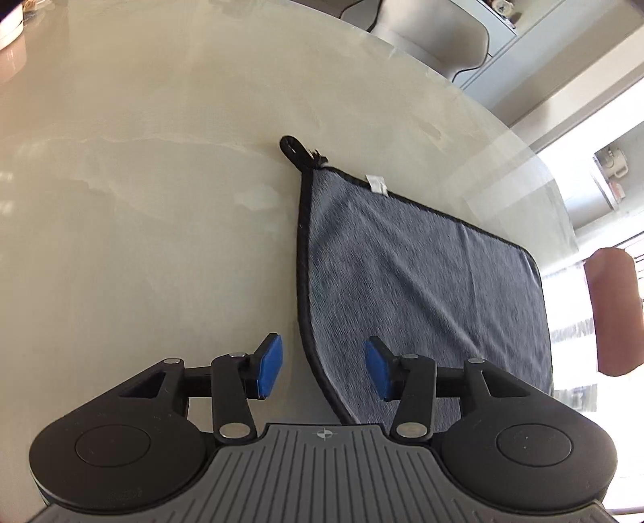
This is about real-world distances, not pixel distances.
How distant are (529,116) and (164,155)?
1.642 metres

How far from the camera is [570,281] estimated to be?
1.263 ft

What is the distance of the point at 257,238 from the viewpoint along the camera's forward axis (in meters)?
0.171

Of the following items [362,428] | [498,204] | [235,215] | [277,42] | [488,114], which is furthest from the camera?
[488,114]

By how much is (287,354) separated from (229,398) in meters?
0.084

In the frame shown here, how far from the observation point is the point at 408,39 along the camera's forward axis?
0.803 metres

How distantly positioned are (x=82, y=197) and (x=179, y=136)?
0.246 feet

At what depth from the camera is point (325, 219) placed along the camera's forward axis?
0.184 metres

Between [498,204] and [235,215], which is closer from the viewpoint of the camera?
[235,215]

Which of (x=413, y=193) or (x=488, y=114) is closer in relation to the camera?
(x=413, y=193)

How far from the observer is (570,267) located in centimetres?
40.8

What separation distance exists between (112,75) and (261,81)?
129 mm

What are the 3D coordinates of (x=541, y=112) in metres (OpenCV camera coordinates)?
(1.071, -0.781, 1.030)

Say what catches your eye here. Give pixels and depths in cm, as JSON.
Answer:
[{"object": "white tag", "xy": [376, 183], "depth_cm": 22.0}, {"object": "grey towel", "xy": [423, 290], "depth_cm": 19.8}, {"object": "pale glossy table", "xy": [141, 241], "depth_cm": 14.0}]

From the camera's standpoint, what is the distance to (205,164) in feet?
0.560

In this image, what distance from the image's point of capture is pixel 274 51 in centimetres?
23.9

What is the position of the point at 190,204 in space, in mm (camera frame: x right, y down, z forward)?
(-75, -39, 159)

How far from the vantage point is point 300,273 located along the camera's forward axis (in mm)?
171
